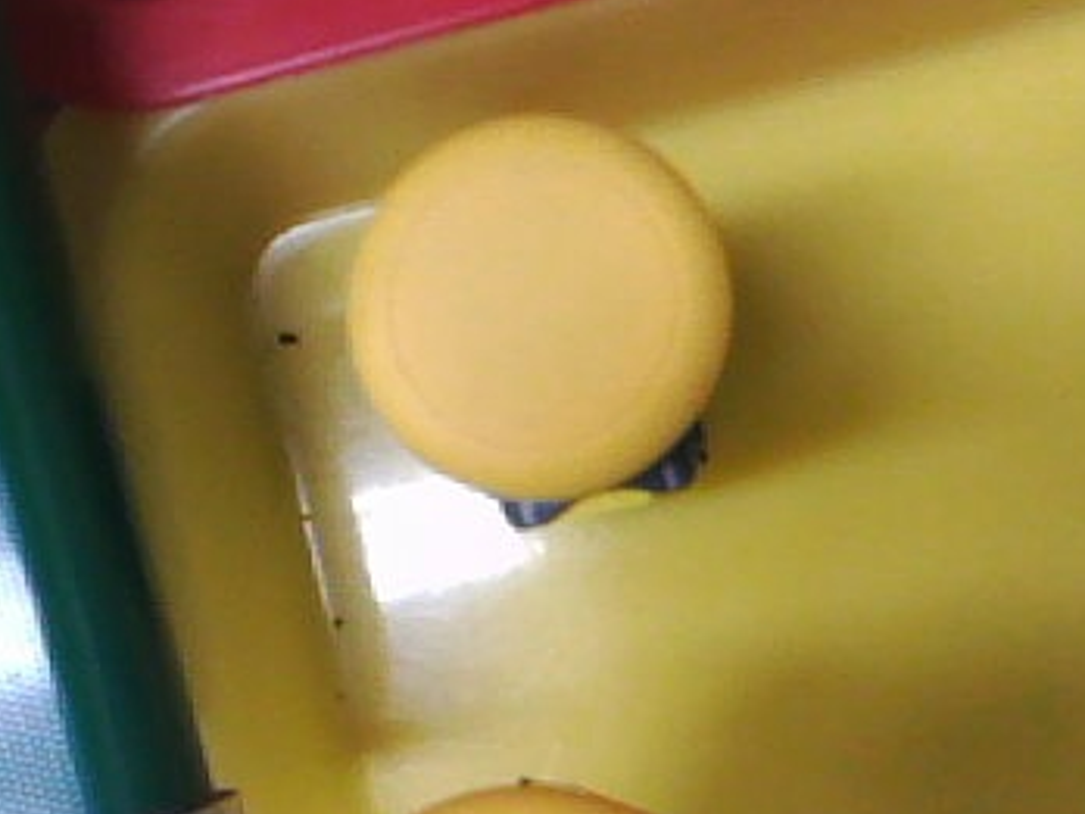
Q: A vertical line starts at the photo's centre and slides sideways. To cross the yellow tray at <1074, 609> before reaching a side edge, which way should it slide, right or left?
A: right
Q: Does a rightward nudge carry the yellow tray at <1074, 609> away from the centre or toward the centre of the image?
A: away from the centre
